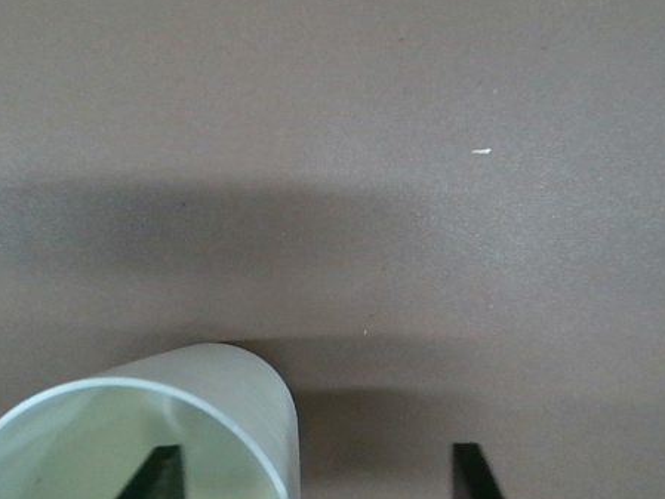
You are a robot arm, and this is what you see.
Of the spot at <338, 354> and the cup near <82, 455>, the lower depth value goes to the cup near <82, 455>.
